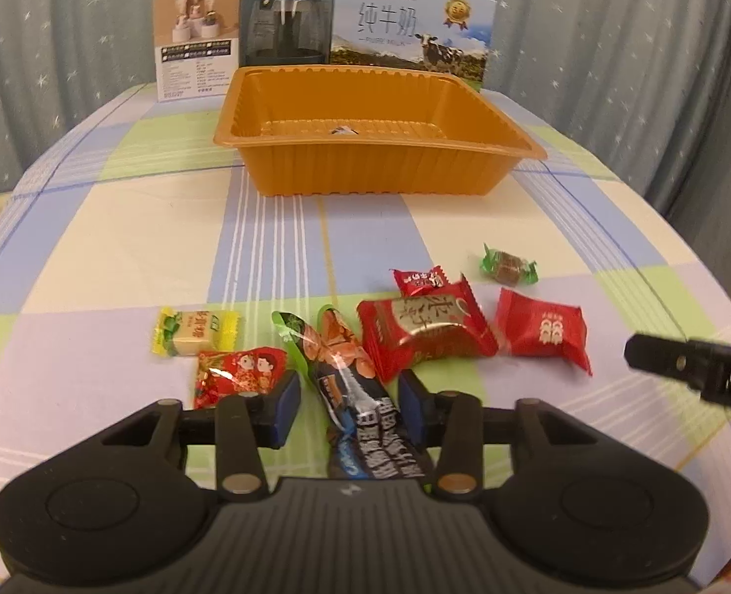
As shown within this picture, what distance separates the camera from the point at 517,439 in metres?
0.08

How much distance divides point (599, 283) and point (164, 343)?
0.31 metres

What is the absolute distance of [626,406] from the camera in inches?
7.08

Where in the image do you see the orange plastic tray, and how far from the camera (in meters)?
(375, 169), 0.273 meters

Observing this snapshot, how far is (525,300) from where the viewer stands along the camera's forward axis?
20.7 centimetres

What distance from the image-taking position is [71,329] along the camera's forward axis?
17.1 centimetres

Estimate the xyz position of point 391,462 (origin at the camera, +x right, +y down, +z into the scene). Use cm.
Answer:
(1.0, 5.7, 11.9)

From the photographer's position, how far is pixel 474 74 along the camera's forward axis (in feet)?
1.76

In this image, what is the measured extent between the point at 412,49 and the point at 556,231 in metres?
0.40

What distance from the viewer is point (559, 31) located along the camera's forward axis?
0.63 m

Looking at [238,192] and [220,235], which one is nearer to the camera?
[220,235]

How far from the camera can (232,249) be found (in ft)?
0.78

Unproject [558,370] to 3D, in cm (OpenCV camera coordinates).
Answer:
(11.6, 4.4, 19.7)

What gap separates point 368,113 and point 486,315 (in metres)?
0.30

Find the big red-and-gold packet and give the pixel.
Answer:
[425, 332]

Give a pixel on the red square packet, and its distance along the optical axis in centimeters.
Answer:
(543,337), 18.7 centimeters

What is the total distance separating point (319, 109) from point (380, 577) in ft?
1.42

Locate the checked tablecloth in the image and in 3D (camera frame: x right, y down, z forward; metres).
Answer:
[113, 253], at (-0.181, -0.031, 0.219)

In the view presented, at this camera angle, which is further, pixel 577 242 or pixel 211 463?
pixel 577 242

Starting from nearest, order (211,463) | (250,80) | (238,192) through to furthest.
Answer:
(211,463), (238,192), (250,80)

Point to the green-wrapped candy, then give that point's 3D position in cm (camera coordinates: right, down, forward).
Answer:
[508, 265], at (9.7, -2.1, 23.5)

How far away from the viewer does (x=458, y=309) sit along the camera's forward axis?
184 mm

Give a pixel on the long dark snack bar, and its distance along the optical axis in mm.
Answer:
[360, 406], 134 mm
